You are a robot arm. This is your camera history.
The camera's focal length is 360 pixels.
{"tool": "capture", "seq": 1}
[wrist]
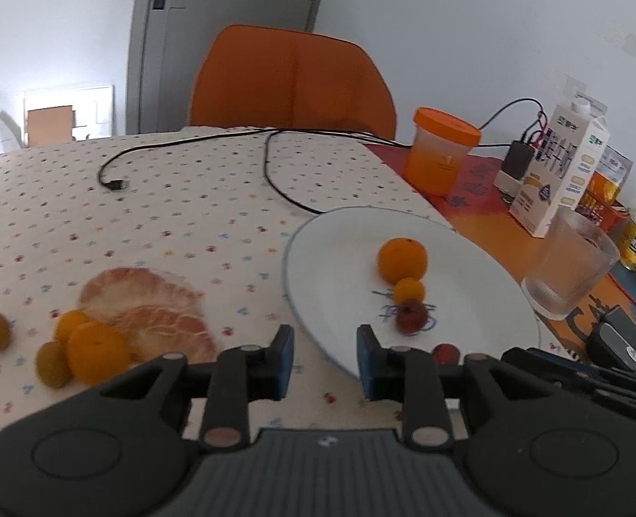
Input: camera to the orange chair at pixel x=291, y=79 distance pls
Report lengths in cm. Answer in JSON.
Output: {"answer_cm": 71.1}
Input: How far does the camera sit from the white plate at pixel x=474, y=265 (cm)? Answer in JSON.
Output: {"answer_cm": 30.4}
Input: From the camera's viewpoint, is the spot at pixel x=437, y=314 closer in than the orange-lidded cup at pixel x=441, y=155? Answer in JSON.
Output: {"answer": true}
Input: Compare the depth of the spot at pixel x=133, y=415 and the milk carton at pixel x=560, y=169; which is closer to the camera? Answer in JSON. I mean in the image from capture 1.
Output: {"answer": "spot at pixel x=133, y=415"}
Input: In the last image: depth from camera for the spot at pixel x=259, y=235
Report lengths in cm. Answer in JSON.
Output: {"answer_cm": 31.7}
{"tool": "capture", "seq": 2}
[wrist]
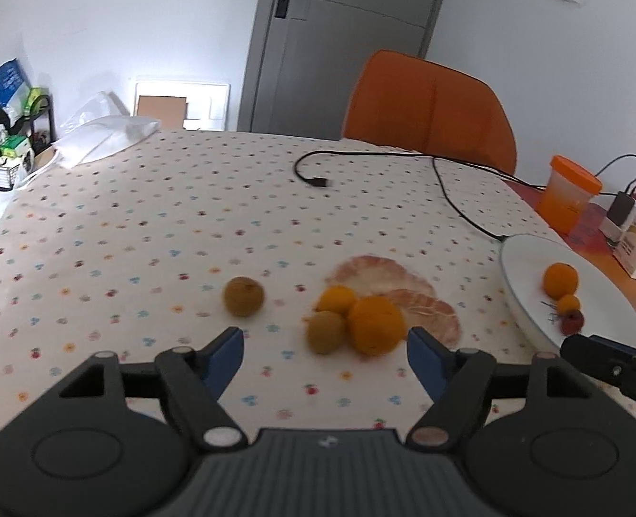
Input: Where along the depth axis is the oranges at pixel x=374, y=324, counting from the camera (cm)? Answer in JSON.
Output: {"answer_cm": 21.5}
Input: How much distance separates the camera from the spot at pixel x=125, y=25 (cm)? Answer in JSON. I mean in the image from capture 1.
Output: {"answer_cm": 112.0}
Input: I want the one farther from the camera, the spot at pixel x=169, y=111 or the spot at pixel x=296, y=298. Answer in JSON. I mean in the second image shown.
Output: {"answer": "spot at pixel x=169, y=111"}
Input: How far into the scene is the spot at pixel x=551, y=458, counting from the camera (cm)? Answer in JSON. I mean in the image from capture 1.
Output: {"answer_cm": 4.6}
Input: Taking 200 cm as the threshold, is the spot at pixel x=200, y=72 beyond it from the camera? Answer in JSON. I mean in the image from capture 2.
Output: {"answer": false}
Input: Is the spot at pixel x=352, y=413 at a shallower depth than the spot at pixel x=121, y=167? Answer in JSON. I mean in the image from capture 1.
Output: {"answer": true}
